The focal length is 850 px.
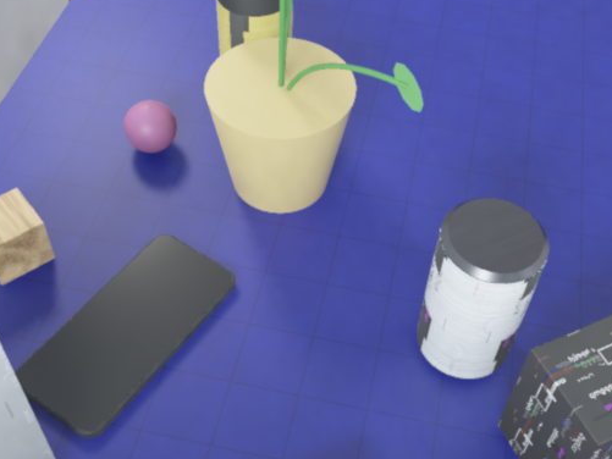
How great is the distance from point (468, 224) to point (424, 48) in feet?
1.12

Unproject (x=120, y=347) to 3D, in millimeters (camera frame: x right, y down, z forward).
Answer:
(-126, 80, 583)

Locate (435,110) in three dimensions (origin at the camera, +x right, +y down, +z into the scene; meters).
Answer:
(0.116, -0.107, 0.751)

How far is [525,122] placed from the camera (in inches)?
29.31

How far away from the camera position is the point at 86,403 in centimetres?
55.7

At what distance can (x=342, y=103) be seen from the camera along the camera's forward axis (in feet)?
2.00

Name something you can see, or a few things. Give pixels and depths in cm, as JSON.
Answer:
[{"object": "can", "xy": [480, 286], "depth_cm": 49.6}, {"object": "phone", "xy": [123, 335], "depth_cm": 58.9}, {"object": "block", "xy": [9, 236], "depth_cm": 59.8}]

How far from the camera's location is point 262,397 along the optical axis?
0.57 metres

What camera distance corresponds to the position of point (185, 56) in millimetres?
787

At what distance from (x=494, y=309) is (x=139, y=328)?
244 mm

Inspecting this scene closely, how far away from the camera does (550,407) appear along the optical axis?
0.49 metres

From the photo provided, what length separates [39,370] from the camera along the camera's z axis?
571mm

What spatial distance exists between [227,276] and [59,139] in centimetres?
20.8

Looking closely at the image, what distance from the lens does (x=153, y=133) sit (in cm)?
67.9
